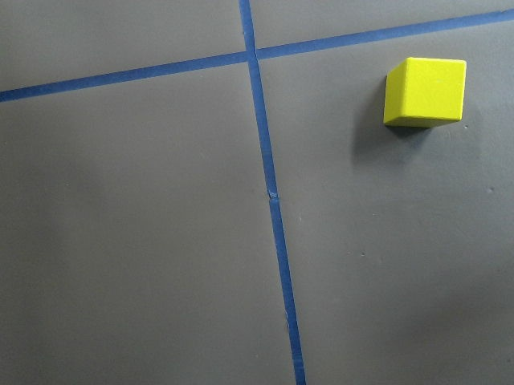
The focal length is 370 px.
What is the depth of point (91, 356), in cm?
36.9
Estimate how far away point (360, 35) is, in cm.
34.4
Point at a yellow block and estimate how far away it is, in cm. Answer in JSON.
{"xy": [426, 90], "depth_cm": 29.8}
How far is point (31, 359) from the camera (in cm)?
37.0
